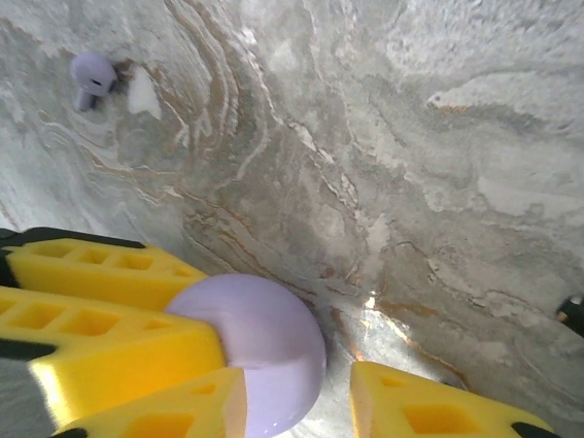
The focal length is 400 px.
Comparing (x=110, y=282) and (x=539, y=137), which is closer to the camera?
(x=539, y=137)

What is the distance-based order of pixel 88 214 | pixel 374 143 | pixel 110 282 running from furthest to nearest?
pixel 88 214 > pixel 110 282 > pixel 374 143

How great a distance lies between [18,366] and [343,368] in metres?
0.079

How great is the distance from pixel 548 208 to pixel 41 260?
12.9cm

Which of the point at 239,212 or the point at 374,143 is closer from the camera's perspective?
the point at 374,143

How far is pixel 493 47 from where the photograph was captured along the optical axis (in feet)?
0.249

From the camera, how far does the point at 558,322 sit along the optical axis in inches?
3.04

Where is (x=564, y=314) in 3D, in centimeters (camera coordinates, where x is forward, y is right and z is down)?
(7.2, 5.0, 1.8)

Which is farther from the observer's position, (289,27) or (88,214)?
(88,214)

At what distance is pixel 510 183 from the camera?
0.257ft

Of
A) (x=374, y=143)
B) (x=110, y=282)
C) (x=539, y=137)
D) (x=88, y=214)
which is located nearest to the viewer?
(x=539, y=137)

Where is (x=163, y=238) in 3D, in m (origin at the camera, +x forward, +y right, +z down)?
(0.161, -0.052, 0.008)

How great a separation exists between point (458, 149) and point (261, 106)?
2.22 inches

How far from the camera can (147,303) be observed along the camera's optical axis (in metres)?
0.119

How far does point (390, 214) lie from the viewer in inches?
3.78

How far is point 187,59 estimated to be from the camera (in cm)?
13.1

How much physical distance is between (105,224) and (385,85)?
0.152 m

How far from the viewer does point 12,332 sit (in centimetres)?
8.2

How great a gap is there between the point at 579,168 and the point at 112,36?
0.159m

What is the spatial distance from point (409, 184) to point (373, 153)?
0.46 inches

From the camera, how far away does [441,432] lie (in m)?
0.071

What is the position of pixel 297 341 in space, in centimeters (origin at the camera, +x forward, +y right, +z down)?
(10.2, 0.1, 3.1)

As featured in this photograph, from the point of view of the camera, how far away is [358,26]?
0.302ft
